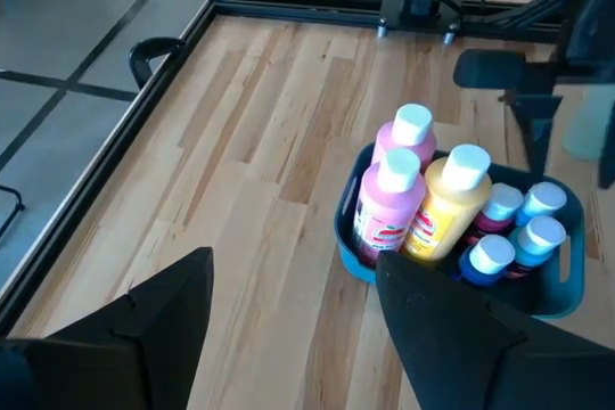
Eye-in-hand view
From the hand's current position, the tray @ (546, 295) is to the right.
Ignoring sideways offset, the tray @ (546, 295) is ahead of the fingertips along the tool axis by 186mm.
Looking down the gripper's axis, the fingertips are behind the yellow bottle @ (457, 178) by 160mm.
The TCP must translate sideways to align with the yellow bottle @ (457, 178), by 129mm to the right.
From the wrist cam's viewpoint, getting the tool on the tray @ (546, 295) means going down.
